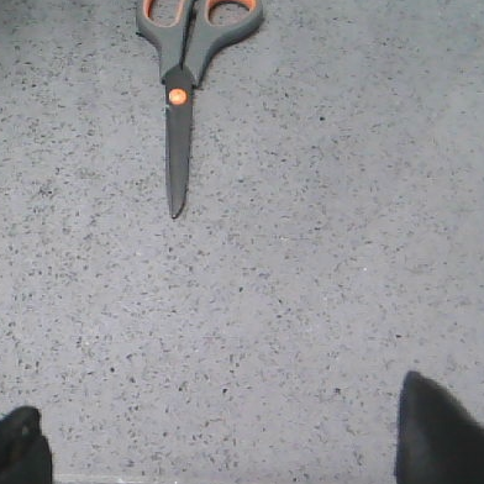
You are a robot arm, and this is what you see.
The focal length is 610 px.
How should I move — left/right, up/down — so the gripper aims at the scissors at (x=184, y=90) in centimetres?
2.4 cm to the left, then 4.9 cm up.
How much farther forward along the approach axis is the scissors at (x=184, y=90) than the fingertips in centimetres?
~27.5 cm.
